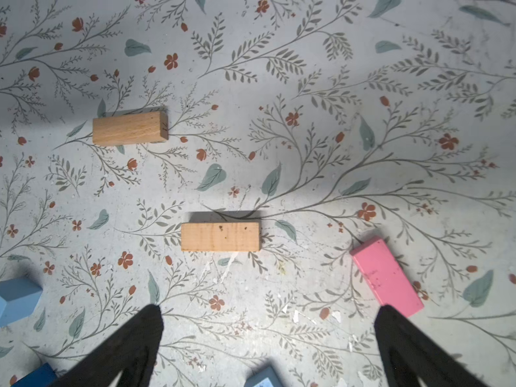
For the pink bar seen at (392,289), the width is 29 millimeters.
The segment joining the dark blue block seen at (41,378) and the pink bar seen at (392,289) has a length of 350 millimeters.
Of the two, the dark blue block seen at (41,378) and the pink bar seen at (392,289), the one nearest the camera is the pink bar.
